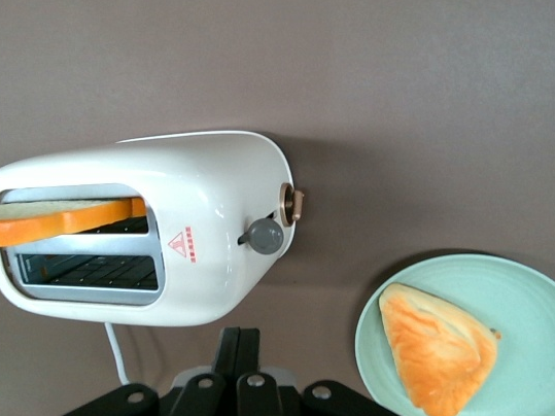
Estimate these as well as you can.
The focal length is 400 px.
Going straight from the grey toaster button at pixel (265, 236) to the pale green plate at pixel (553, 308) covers 26.5 centimeters.
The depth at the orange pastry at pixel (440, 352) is 33.9 centimeters.
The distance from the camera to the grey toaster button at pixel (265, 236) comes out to 25.6 centimeters.
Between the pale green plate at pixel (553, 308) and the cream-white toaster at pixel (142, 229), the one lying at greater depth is the pale green plate.
